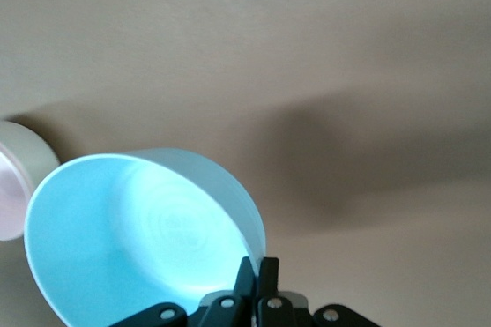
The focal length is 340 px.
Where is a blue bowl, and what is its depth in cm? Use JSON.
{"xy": [134, 231], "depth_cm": 19.4}
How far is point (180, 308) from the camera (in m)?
0.11
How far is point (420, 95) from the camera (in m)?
0.25
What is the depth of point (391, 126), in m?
0.26
